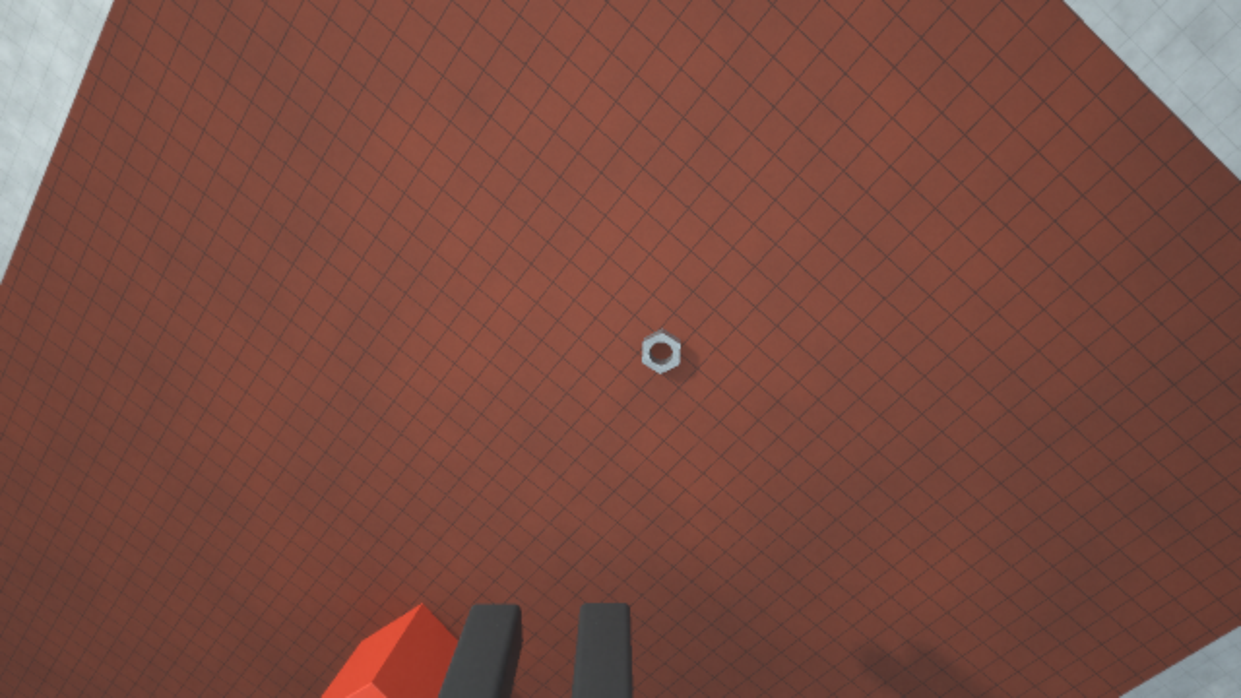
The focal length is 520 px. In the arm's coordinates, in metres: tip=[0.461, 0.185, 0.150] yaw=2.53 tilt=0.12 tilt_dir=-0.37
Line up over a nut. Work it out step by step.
Nut: at (652, 359)
Where the gripper would land: (618, 407)
Gap right in the image ≈ 0.016 m
Gap up in the image ≈ 0.026 m
Image right, in the arm's axes = (cos(yaw), sin(yaw)) = (cos(2.53), sin(2.53)) = (-0.819, 0.574)
Image up, in the arm's axes = (-sin(yaw), cos(yaw)) = (-0.574, -0.819)
Move = gap right · image right + gap up · image up = 0.016 · (-0.819, 0.574) + 0.026 · (-0.574, -0.819) = (-0.028, -0.012) m
New position = tip + move = (0.461, 0.185) + (-0.028, -0.012) = (0.433, 0.173) m
Length of the move = √((-0.028)² + (-0.012)²) = 0.030 m
Lined up before moving (within 0.02 m)? 0.030 ≥ 0.02, so no
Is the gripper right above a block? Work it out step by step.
Block: at (398, 660)
Where the gripper would land: (618, 407)
Gap right in the image ≈ -0.105 m
Gap up in the image ≈ -0.125 m
Image right, in the arm's axes = (cos(yaw), sin(yaw)) = (cos(2.53), sin(2.53)) = (-0.819, 0.574)
Image up, in the arm's axes = (-sin(yaw), cos(yaw)) = (-0.574, -0.819)
Move = gap right · image right + gap up · image up = -0.105 · (-0.819, 0.574) + (-0.125) · (-0.574, -0.819) = (0.158, 0.042) m
New position = tip + move = (0.461, 0.185) + (0.158, 0.042) = (0.619, 0.227) m
Length of the move = √(0.158² + 0.042²) = 0.163 m
Lined up (within 0.02 m)? 0.163 ≥ 0.02, so no
